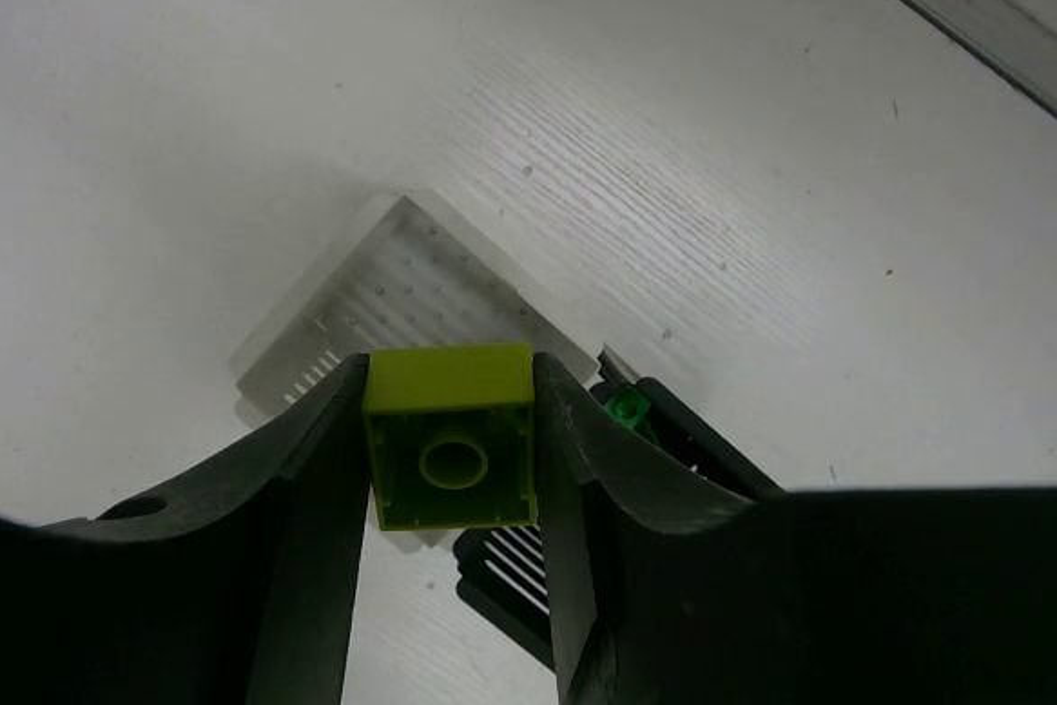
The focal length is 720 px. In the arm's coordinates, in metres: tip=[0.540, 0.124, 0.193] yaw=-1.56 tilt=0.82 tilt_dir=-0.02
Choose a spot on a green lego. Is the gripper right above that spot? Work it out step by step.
Green lego: pixel (446, 410)
Going straight down, the gripper lands at: (455, 367)
Error right in the image: about -0.002 m
Error up in the image: about -0.004 m
Image right, in the arm's axes = (cos(yaw), sin(yaw)) = (cos(-1.56), sin(-1.56)) = (0.011, -1.000)
Image up, in the arm's axes = (-sin(yaw), cos(yaw)) = (1.000, 0.011)
Move = error right * image right + error up * image up = -0.002 * (0.011, -1.000) + (-0.004) * (1.000, 0.011) = (-0.004, 0.002) m
Target = tip + move = (0.540, 0.124) + (-0.004, 0.002) = (0.536, 0.126) m
Length of the move = sqrt((-0.004)^2 + 0.002^2) = 0.004 m
Lined up (within 0.02 m)? 0.004 < 0.02, so yes
